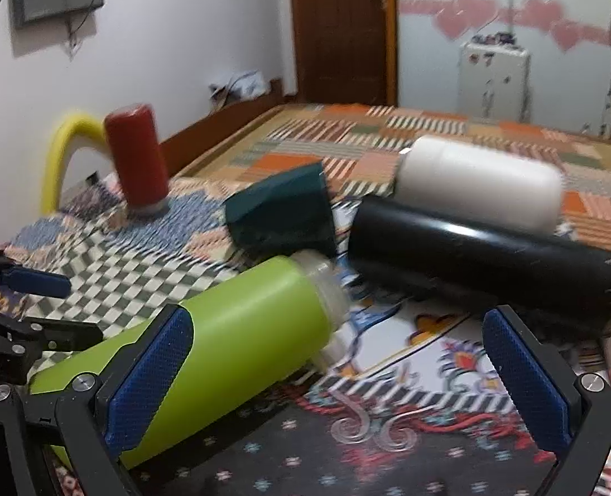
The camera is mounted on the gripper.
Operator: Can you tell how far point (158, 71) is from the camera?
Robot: Its depth is about 142.5 centimetres.
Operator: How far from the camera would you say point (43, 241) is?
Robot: 46.9 centimetres from the camera.
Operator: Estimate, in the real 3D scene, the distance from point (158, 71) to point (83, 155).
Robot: 59.1 centimetres or so.
